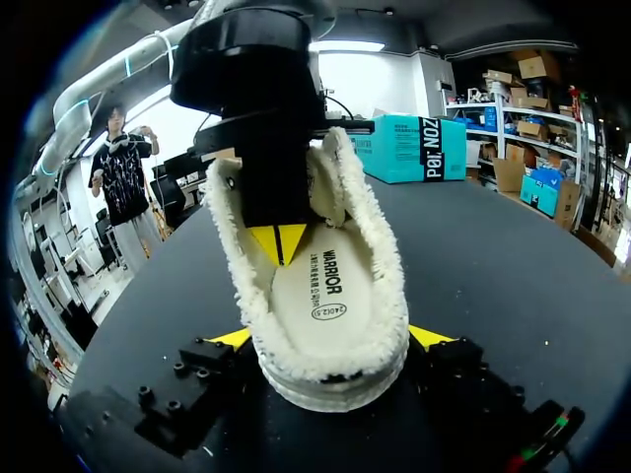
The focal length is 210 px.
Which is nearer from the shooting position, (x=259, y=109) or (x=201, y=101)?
(x=201, y=101)

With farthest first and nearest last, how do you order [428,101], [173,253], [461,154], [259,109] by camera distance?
[428,101] → [461,154] → [173,253] → [259,109]

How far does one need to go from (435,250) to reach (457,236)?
0.151 feet

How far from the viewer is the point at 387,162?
380 millimetres

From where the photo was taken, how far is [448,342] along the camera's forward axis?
0.070m

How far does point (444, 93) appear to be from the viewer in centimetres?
246.6

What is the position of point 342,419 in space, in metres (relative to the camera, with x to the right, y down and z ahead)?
(0.006, 0.074, 0.069)

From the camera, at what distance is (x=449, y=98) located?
2475 millimetres

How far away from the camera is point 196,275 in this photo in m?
0.189

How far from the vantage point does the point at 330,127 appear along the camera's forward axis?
4.54 inches

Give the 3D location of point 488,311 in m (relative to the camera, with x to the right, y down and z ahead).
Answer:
(0.106, 0.040, 0.104)

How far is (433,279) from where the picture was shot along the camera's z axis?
0.142 meters

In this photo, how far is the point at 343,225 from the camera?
155mm

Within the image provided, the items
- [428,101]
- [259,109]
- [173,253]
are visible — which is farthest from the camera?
[428,101]

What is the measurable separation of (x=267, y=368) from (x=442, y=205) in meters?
0.307

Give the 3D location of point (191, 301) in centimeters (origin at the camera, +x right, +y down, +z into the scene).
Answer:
(-12.2, 4.4, 15.2)

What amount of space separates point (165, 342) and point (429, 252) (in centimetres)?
23.5

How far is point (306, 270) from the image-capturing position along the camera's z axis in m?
0.129

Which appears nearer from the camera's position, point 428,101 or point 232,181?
point 232,181

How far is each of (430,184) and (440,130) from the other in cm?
13.0

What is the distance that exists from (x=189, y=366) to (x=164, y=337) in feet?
0.313

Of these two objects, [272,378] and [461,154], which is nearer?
[272,378]
